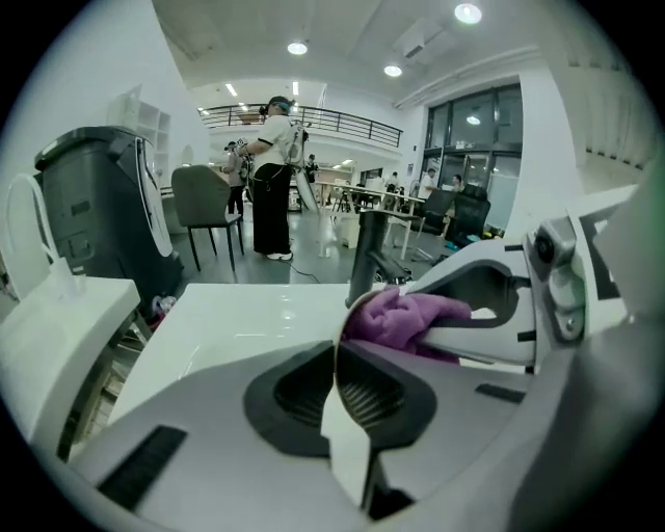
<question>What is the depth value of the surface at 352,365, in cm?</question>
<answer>8.3 cm</answer>
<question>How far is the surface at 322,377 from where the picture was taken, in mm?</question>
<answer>84 mm</answer>
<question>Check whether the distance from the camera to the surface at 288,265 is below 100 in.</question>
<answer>yes</answer>
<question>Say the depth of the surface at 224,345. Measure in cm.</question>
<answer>18.4 cm</answer>
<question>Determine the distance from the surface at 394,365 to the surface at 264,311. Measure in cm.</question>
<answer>24.0 cm</answer>
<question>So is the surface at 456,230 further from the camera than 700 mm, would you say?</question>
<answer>yes</answer>
